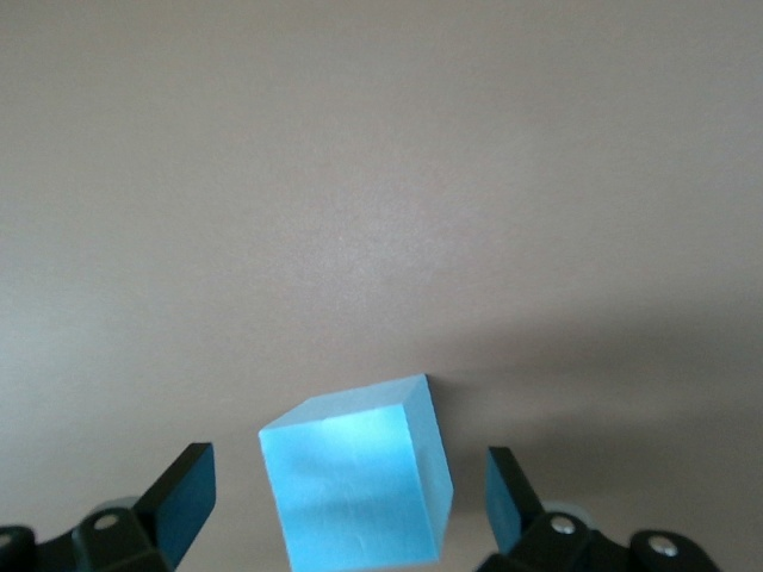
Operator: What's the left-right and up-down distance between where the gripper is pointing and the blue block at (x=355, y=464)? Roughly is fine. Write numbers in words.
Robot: one millimetre to the right, zero millimetres down
